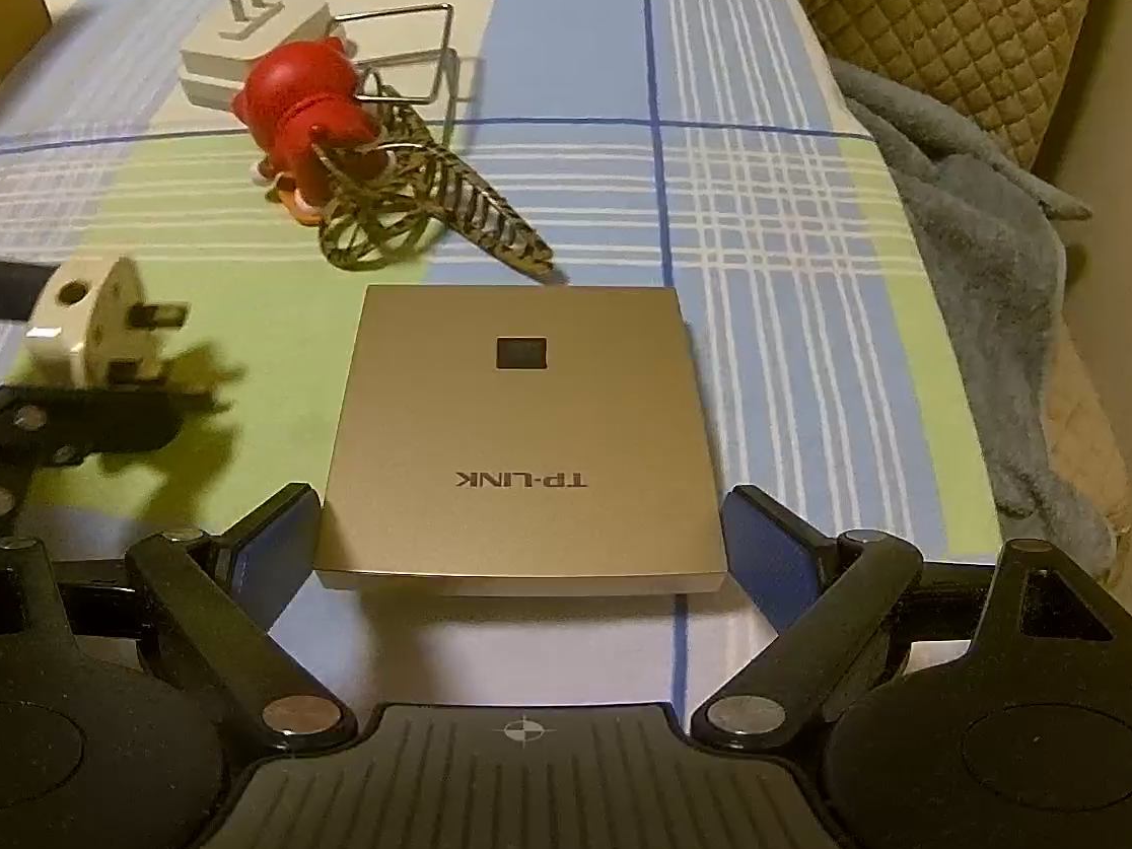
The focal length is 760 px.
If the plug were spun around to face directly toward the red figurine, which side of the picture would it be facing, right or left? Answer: right
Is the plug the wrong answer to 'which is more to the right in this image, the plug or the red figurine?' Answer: yes
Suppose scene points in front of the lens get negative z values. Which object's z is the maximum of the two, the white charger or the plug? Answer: the plug
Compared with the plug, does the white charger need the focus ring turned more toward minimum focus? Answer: no
